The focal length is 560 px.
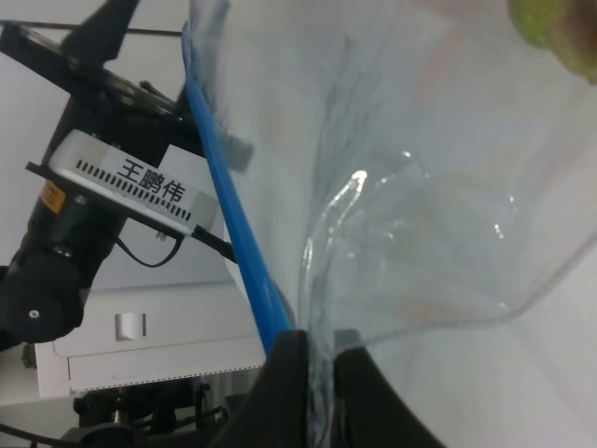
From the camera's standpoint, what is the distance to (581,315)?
23.1 cm

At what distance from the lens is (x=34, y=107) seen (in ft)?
2.49

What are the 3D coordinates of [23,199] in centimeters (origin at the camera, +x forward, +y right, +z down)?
(82.4, -39.5, -4.1)

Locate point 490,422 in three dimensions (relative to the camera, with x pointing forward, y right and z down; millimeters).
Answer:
(283, 97, 97)

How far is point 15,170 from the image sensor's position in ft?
2.63

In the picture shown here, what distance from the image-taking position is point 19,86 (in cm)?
73.8

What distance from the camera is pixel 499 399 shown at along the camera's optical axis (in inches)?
10.79

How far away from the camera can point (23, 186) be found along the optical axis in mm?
815

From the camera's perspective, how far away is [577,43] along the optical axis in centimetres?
23.0

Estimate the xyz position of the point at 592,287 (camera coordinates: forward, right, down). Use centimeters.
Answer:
(22.7, 11.8, 2.4)

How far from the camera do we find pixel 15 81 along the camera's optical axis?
73.4cm

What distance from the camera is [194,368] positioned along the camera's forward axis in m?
1.30
